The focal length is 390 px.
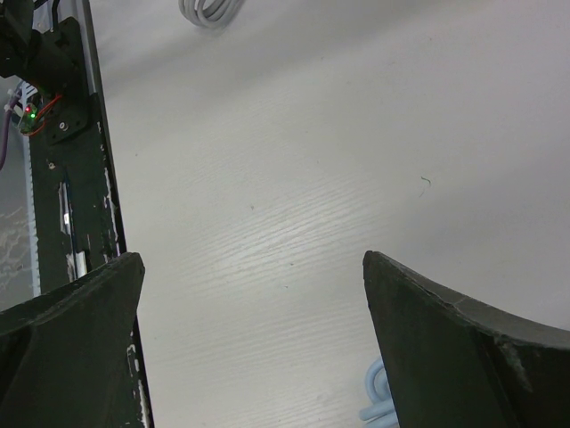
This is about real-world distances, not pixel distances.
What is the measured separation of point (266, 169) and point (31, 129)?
34.7 centimetres

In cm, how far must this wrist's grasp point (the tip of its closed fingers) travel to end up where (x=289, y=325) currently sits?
20.7

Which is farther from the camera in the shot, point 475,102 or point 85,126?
point 85,126

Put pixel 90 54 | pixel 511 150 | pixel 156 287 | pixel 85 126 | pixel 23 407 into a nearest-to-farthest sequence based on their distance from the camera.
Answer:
pixel 23 407 → pixel 511 150 → pixel 156 287 → pixel 85 126 → pixel 90 54

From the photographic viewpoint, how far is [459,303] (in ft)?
0.313

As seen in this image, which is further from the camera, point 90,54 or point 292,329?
point 90,54

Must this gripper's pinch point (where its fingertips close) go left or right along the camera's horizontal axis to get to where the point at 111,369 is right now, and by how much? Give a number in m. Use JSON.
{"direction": "left", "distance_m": 0.039}

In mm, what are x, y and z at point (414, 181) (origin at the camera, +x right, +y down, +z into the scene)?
(111, -28, 341)

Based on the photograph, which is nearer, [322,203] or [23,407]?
[23,407]

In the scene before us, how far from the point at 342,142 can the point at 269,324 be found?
0.596 feet

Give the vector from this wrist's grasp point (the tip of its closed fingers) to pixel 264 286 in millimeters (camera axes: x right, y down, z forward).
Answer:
(-5, 50, 205)

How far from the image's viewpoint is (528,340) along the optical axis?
0.224 ft

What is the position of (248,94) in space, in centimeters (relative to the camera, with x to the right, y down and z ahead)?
(-4.1, -13.0, 41.6)

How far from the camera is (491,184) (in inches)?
12.75

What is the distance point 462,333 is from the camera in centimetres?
8.1

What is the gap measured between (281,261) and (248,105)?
174mm

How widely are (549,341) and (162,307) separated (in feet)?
1.183

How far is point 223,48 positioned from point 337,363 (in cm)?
35.8

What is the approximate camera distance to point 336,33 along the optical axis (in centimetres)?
40.4

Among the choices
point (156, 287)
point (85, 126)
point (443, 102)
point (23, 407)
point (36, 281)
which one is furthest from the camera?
point (85, 126)

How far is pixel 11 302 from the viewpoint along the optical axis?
1.421ft

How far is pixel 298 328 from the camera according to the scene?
1.100ft

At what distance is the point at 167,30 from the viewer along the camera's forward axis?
18.82 inches

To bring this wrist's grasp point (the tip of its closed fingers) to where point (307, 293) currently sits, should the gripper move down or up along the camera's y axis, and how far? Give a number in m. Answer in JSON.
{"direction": "down", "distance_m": 0.053}

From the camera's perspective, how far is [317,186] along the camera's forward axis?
1.198ft

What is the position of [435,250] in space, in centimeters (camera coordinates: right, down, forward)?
(12.2, 2.9, 32.2)

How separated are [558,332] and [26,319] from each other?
0.108 meters
